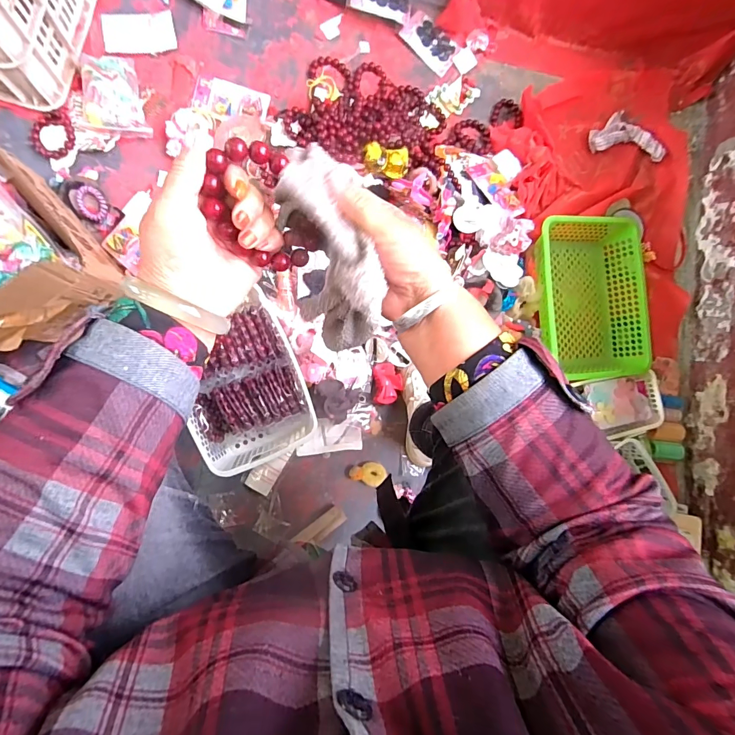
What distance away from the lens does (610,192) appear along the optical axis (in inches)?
35.84

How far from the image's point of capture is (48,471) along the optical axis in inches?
8.67

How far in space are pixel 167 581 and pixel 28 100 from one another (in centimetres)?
85.8

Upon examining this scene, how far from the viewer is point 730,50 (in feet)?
2.997

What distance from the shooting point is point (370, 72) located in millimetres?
834

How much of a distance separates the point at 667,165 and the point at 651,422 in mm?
622

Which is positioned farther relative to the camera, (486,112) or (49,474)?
(486,112)

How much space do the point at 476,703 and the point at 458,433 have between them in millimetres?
159

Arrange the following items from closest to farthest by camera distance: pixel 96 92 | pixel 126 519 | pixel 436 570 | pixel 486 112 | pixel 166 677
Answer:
pixel 166 677 < pixel 126 519 < pixel 436 570 < pixel 96 92 < pixel 486 112

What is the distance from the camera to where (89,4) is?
2.417 ft

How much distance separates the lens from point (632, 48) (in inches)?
36.75

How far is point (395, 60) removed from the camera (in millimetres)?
848

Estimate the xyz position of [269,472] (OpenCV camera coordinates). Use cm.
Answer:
(-18.1, 19.5, 73.9)

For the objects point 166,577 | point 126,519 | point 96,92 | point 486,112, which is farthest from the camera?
point 486,112

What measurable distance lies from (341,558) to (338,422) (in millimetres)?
462

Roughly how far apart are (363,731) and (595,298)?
0.964m

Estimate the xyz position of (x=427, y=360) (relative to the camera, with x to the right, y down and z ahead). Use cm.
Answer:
(4.6, -0.5, 30.5)

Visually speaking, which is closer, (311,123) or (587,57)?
(311,123)

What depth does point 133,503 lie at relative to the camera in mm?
251

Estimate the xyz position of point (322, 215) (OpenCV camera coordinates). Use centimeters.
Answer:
(-3.0, -10.0, 26.1)

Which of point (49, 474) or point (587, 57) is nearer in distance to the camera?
point (49, 474)

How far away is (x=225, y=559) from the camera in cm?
39.9

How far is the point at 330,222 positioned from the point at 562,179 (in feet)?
2.747
